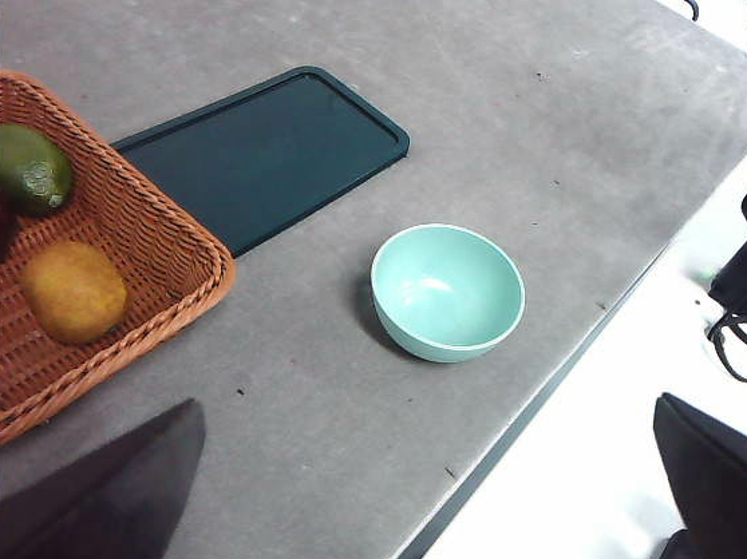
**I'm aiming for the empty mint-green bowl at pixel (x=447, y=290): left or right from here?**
right

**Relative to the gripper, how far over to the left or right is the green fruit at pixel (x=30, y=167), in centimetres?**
left 29

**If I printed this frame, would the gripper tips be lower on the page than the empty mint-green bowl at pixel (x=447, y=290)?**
yes

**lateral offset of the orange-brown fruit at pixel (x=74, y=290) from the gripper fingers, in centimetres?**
left 23

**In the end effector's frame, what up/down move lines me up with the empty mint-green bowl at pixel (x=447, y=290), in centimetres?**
down 13

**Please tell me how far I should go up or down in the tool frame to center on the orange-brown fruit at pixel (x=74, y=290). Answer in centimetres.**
down 8

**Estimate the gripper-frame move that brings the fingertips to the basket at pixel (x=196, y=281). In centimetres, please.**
left 17 / down 9 / forward 30

